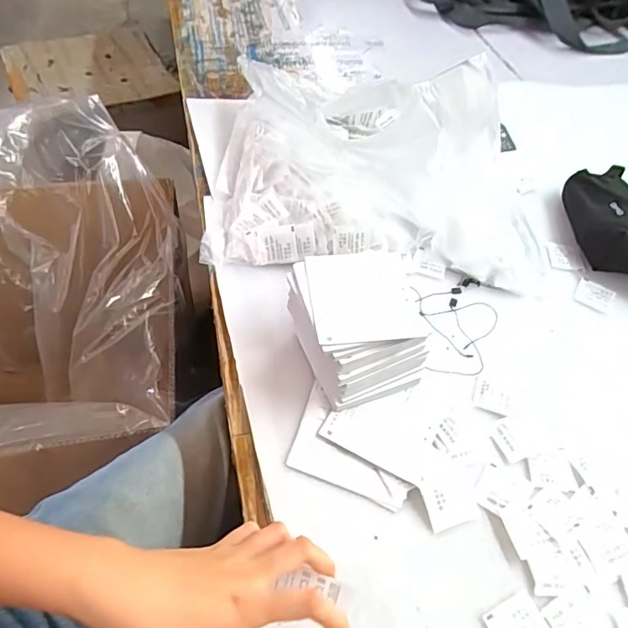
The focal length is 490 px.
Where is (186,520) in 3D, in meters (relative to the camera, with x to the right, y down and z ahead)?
(-0.114, 0.186, 0.443)

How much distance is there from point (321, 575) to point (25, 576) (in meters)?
0.186

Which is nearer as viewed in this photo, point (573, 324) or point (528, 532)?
point (528, 532)

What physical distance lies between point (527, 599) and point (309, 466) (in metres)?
0.189

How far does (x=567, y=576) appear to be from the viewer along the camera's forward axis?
1.238 feet

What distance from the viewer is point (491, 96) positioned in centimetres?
66.7

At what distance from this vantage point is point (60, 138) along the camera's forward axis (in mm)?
726

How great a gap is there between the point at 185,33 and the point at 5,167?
1.462 feet

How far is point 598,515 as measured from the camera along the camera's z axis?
0.409 m

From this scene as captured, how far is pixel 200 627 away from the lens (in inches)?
11.50

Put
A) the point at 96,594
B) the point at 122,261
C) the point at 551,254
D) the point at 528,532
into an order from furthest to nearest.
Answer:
the point at 122,261 > the point at 551,254 > the point at 528,532 > the point at 96,594

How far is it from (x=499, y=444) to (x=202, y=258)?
35.6cm

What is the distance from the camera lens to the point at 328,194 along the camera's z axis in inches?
21.94

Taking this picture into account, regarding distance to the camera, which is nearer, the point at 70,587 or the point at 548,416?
the point at 70,587

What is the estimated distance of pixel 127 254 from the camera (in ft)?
2.607

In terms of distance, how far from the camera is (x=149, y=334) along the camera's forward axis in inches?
27.20

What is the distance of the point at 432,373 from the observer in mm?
478

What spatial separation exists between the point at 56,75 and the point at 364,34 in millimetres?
929

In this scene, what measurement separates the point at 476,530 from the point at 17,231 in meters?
0.769

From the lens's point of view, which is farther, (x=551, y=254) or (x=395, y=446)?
(x=551, y=254)

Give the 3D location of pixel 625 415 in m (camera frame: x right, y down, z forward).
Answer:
(0.306, 0.100, 0.485)

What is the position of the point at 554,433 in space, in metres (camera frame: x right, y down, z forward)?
(0.223, 0.111, 0.457)

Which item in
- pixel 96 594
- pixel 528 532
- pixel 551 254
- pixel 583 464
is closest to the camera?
pixel 96 594
